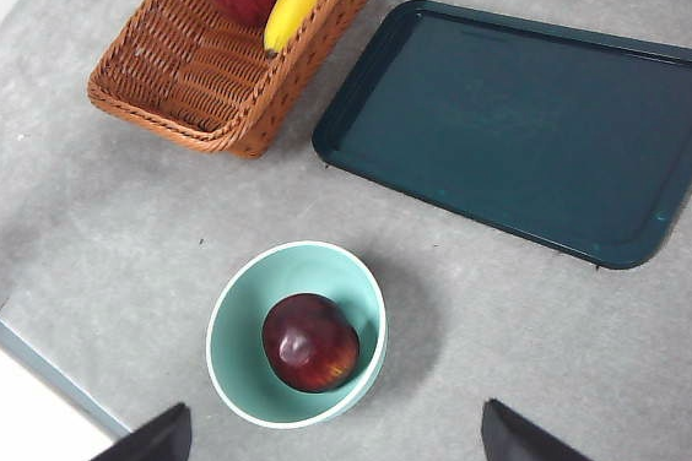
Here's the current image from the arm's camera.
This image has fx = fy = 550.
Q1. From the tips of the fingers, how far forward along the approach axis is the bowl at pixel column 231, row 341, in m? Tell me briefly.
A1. Estimated 0.24 m.

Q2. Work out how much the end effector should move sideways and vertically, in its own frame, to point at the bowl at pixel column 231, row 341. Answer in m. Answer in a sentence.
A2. Move the gripper 0.07 m left and 0.10 m down.

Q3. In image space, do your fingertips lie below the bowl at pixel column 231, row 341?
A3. Yes.

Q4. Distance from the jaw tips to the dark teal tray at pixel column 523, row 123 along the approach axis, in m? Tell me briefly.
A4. Close to 0.31 m.

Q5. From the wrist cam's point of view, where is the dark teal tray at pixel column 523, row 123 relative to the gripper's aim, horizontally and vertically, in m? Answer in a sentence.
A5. Translate 0.13 m right and 0.04 m up.

